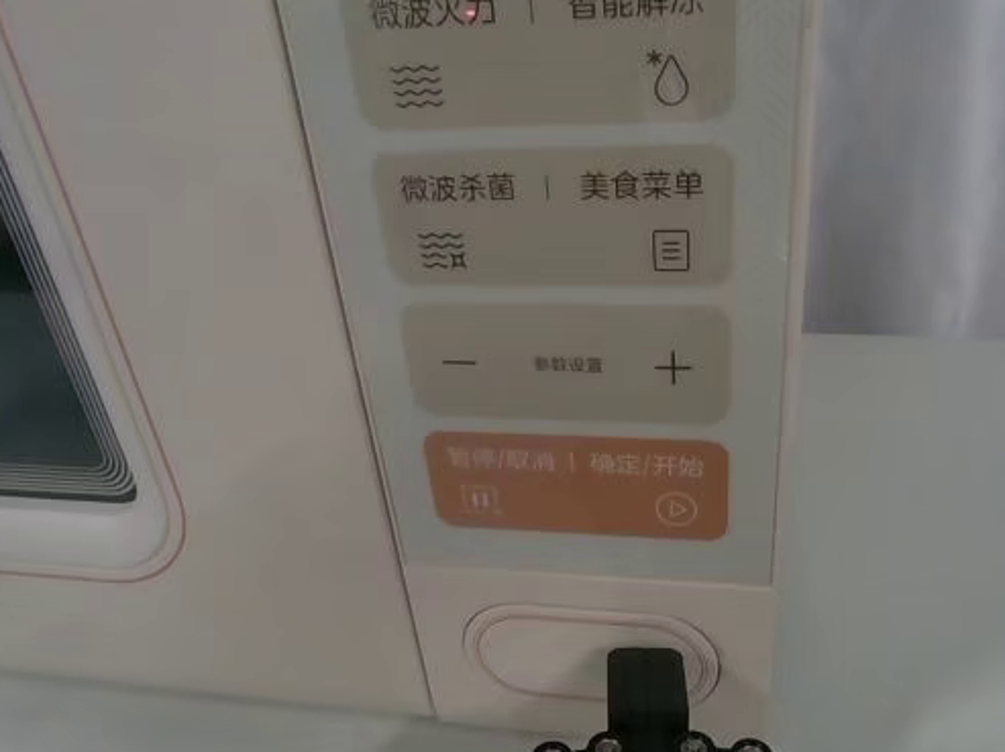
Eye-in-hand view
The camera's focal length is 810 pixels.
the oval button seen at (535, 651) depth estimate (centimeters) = 17.9
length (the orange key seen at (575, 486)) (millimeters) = 58
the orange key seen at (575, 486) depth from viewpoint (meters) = 0.155
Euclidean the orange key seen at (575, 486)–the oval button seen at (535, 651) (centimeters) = 4.8
